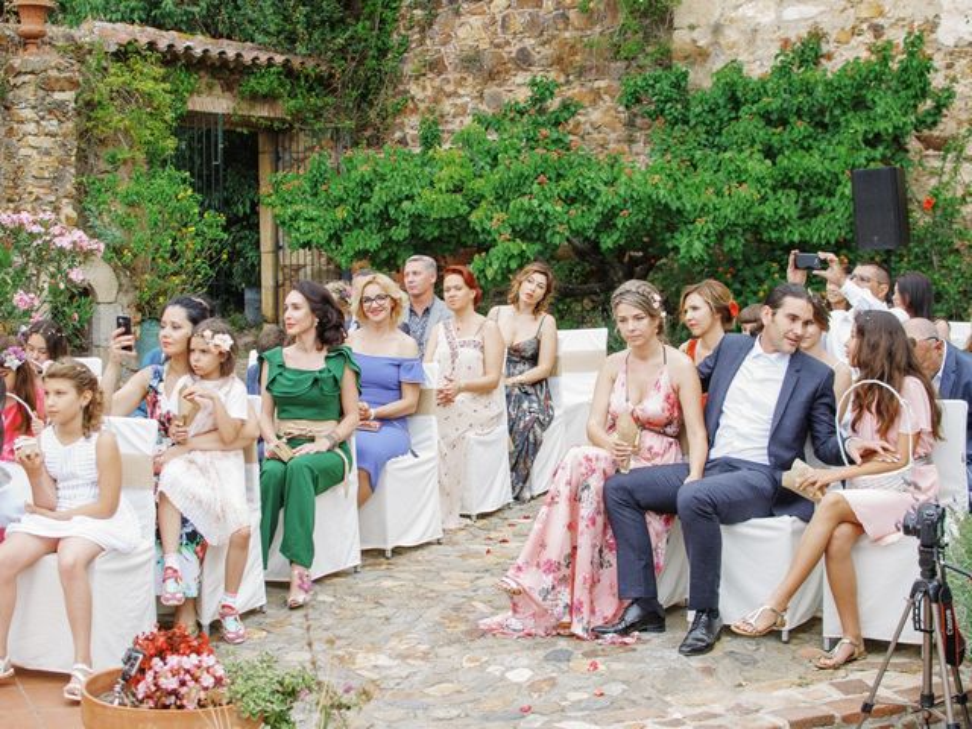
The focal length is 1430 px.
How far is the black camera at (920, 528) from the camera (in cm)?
452.3
